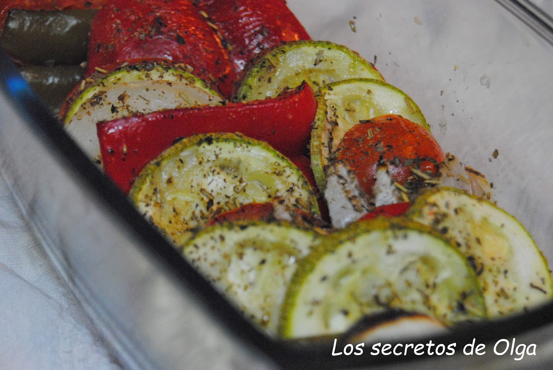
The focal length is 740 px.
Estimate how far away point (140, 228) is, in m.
0.186
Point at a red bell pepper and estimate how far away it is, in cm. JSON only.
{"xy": [186, 122], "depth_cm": 25.0}
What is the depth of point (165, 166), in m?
0.238
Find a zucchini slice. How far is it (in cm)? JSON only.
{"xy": [380, 279], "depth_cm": 19.1}
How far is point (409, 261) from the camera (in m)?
0.193
